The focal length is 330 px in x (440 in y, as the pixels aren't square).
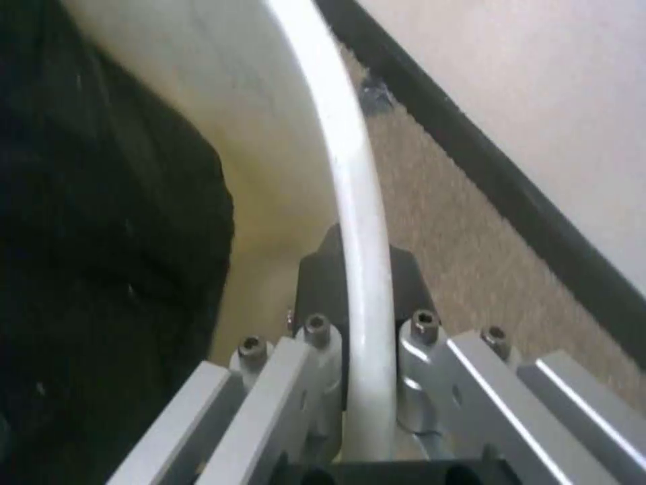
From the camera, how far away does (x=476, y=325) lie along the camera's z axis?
32.9 centimetres

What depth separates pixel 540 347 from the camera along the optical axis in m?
0.317
